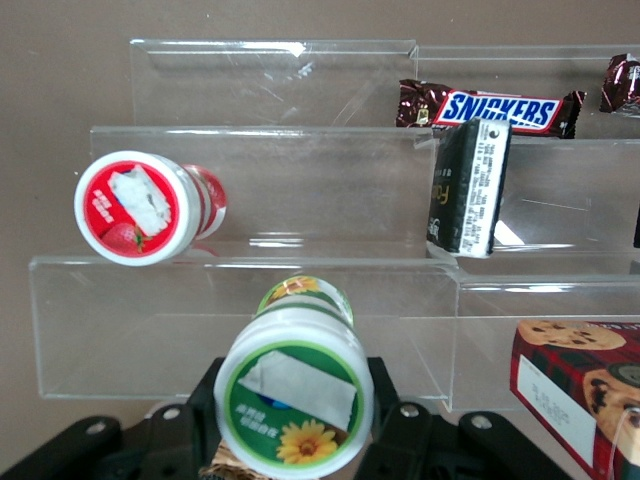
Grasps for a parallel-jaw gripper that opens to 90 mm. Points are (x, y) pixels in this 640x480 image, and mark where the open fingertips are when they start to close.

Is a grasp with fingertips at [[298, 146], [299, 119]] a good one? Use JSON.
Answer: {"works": true}

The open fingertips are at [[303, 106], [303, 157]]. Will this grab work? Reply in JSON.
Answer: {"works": true}

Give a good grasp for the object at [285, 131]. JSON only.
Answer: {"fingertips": [[292, 114], [295, 149]]}

